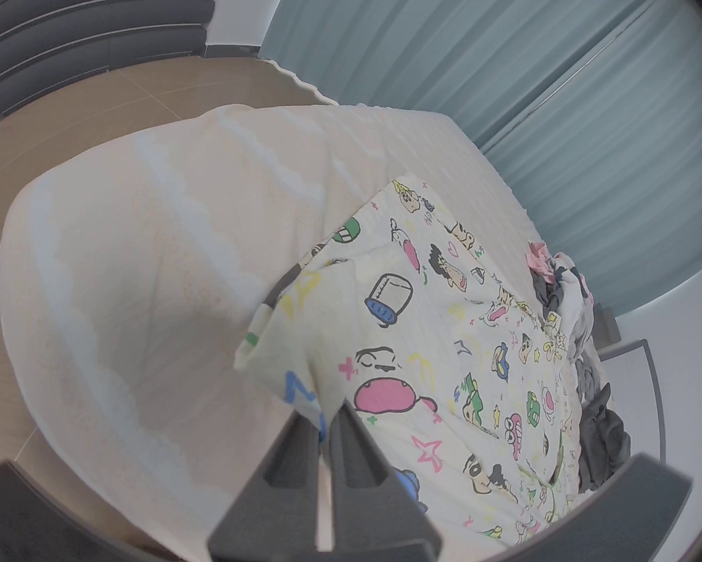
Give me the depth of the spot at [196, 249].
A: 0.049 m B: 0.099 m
B
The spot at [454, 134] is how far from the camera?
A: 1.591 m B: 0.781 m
B
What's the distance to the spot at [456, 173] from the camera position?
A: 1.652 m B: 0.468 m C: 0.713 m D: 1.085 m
B
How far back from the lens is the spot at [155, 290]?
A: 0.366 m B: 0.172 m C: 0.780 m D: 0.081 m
D
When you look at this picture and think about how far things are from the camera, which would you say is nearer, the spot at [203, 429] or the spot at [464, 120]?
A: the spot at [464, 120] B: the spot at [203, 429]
B
